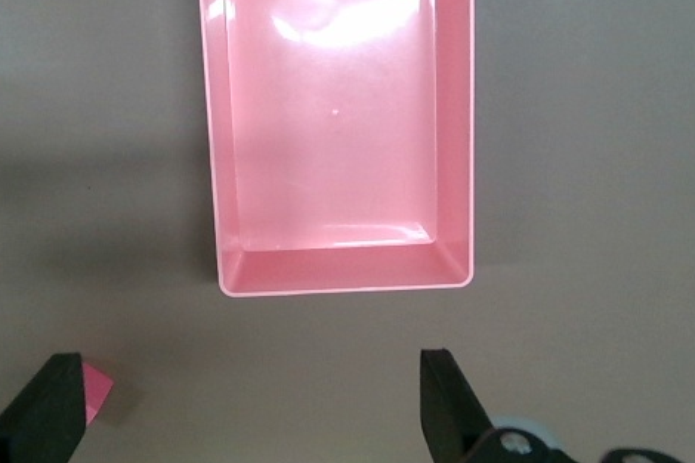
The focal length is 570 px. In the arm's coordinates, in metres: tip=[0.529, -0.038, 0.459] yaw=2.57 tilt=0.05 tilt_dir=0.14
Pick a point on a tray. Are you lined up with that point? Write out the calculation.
Tray: pixel (212, 133)
Where the gripper would land: (292, 141)
Error right in the picture ≈ -0.072 m
Error up in the picture ≈ 0.020 m
Picture right, in the arm's axes = (cos(yaw), sin(yaw)) = (cos(2.57), sin(2.57)) = (-0.841, 0.541)
Picture up, in the arm's axes = (-sin(yaw), cos(yaw)) = (-0.541, -0.841)
Move = error right * picture right + error up * picture up = -0.072 * (-0.841, 0.541) + 0.020 * (-0.541, -0.841) = (0.050, -0.056) m
New position = tip + move = (0.529, -0.038) + (0.050, -0.056) = (0.579, -0.094) m
Distance to move = sqrt(0.050^2 + (-0.056)^2) = 0.075 m
Lined up (within 0.02 m)? 0.075 >= 0.02, so no
